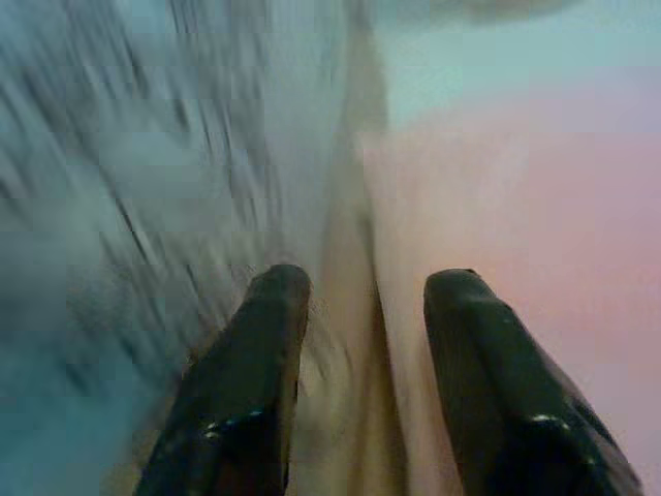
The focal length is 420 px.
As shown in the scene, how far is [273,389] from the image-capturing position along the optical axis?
0.199 ft

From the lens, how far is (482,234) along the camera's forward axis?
153 millimetres

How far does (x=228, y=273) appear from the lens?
0.10 meters

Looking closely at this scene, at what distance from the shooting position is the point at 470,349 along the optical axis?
70mm

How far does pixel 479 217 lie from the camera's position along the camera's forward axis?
0.16m

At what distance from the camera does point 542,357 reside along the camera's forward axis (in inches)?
2.59

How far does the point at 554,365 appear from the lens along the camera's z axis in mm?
65

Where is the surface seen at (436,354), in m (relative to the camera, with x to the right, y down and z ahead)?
(0.023, 0.023, 0.093)

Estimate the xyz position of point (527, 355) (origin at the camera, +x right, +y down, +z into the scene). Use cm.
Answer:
(3.1, 1.7, 6.5)

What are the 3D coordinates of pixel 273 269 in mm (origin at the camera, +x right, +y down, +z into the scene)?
(-13, 4, 96)

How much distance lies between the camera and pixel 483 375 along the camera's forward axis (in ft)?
0.21

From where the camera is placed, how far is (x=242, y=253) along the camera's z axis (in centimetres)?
11.0
